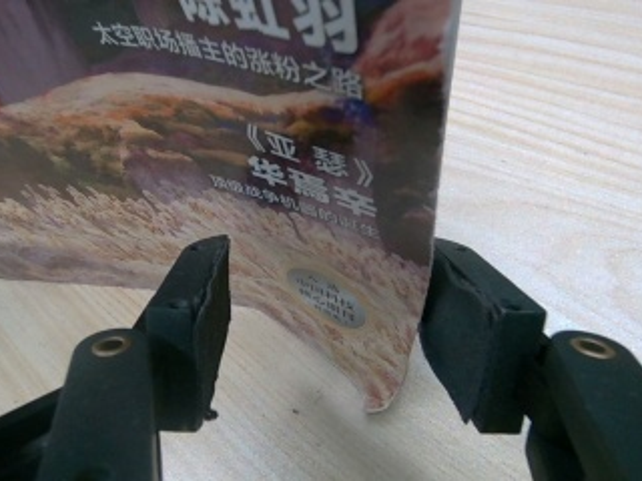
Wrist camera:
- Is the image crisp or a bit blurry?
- A bit blurry
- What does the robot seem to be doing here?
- Reaching to grip a printed magazine or booklet
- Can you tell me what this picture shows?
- Two black gripper fingers are positioned on either side of the corner of a colorful printed cover with white Chinese text, above a light wood-grain surface.
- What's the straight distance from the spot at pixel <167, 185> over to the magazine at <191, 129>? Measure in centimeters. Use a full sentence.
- Going straight from the spot at pixel <167, 185> to the magazine at <191, 129> covers 2.0 cm.
